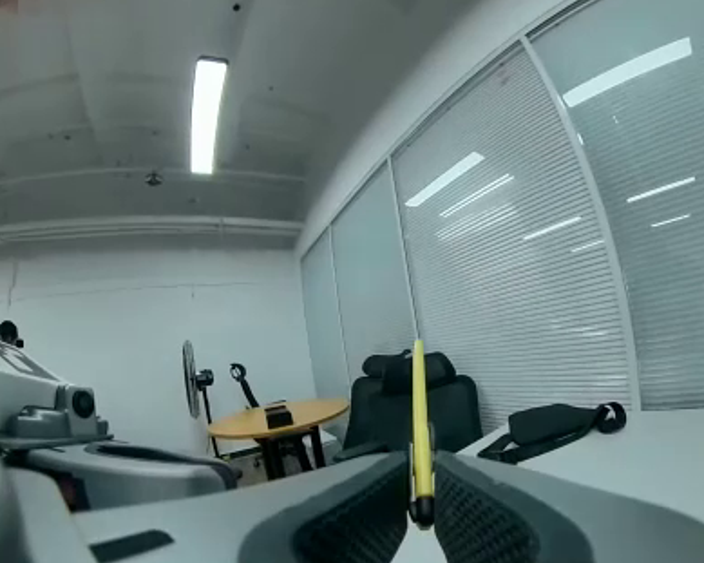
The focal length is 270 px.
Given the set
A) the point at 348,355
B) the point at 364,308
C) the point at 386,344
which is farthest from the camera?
the point at 348,355

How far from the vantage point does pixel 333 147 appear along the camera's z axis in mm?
2704

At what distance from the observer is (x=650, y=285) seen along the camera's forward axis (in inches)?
19.99

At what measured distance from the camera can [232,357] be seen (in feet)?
10.260

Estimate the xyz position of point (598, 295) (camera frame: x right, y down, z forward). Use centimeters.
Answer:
(78.9, 2.2, 65.7)

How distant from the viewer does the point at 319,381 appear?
122.48 inches

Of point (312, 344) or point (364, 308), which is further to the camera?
point (312, 344)

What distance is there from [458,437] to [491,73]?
171.2cm

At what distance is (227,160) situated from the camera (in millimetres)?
3307

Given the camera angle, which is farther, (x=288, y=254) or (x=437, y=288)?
(x=288, y=254)

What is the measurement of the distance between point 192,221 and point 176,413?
81.67 inches

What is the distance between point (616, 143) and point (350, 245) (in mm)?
1923

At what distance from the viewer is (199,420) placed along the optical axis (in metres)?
2.782

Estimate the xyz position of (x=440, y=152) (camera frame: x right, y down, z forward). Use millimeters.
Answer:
(447, -709, 1378)

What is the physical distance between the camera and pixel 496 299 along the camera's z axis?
1038 millimetres

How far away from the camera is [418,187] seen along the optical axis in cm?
153.6

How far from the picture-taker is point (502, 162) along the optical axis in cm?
102.9

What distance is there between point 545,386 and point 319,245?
2.558 metres

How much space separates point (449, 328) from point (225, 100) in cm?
295.0

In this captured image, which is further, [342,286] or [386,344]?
[342,286]

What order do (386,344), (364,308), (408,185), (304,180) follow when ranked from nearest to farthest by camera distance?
(408,185)
(386,344)
(364,308)
(304,180)

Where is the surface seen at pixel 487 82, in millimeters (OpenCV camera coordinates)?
(591, -1001, 1092)

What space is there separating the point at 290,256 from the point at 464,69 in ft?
9.782
